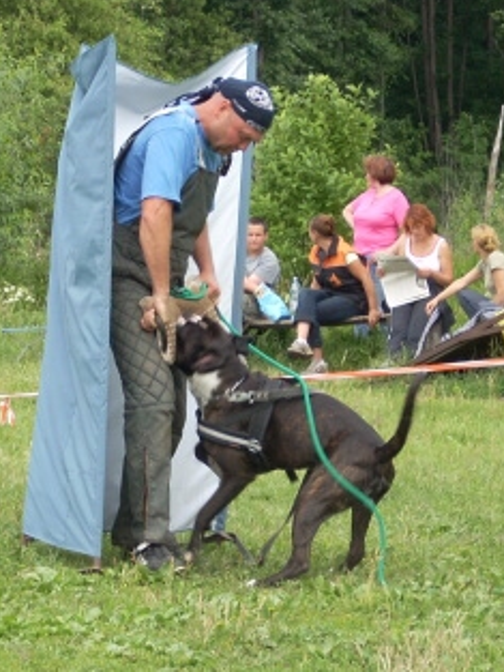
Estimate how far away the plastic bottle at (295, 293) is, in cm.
1526.2
